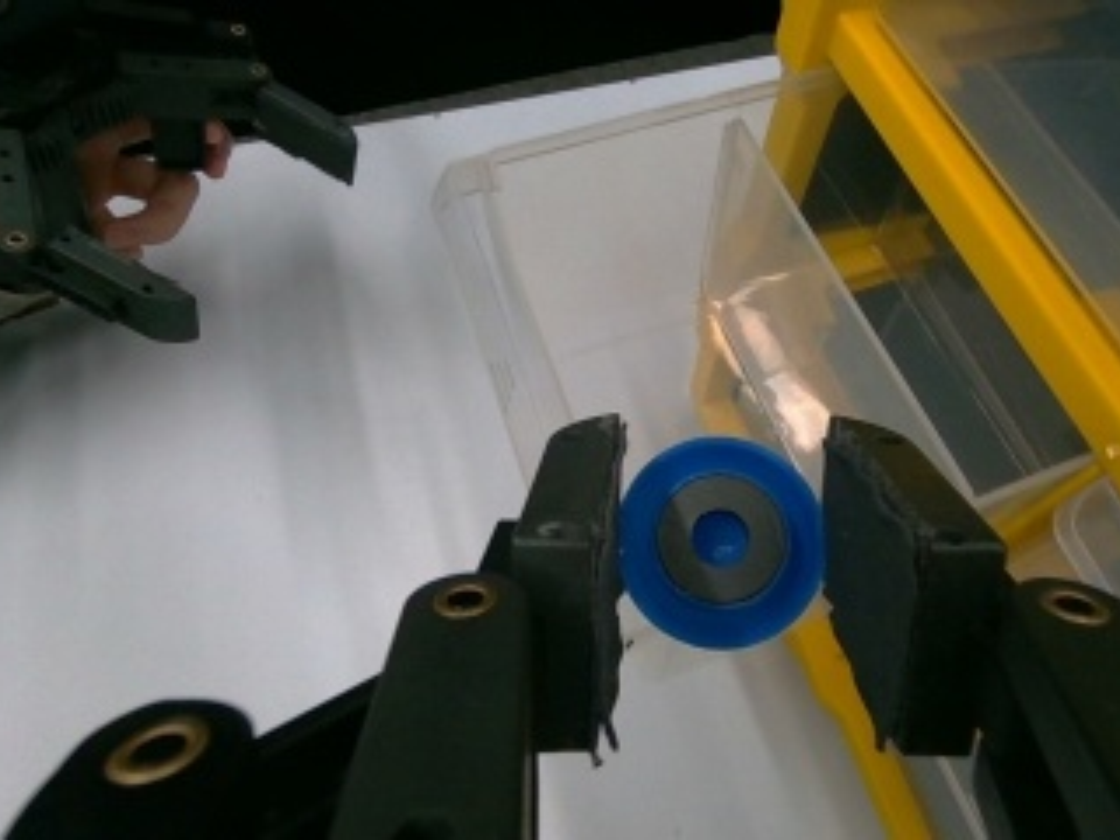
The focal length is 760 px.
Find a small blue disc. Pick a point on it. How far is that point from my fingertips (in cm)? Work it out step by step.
Where the fingertips would meet: pixel (706, 464), depth: about 11.2 cm
Small blue disc: pixel (722, 516), depth: about 9.0 cm
Forward = object depth - fingertip depth = 9.0 - 11.2 = -2.2 cm
Right of the fingertips: about 0.0 cm
Down from the fingertips: about 0.5 cm
Total distance = sqrt(forward^2 + right^2 + down^2) = sqrt((-2.2)^2 + 0.0^2 + 0.5^2) = 2.3 cm
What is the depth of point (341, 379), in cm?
36.8
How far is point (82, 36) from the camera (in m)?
0.259
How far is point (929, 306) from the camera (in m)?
0.258
